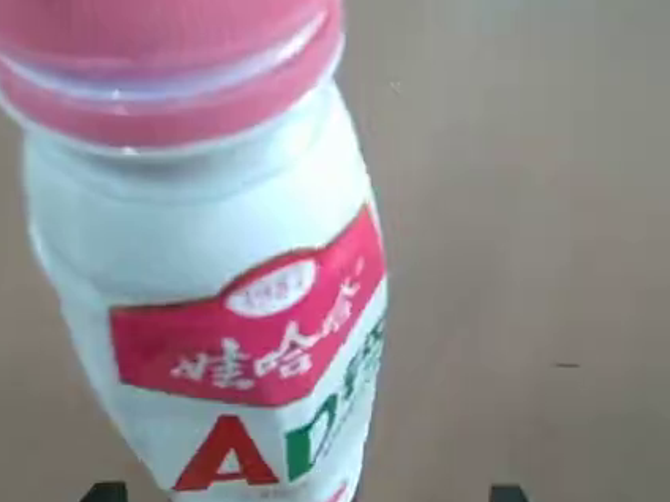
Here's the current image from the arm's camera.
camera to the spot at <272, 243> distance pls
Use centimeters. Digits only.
7.8

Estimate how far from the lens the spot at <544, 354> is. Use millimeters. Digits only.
252

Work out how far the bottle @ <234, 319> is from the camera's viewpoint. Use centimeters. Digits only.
8.3

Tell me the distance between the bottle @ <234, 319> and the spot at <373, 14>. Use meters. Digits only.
0.335

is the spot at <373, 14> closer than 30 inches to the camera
yes

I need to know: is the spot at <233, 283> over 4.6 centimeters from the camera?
yes

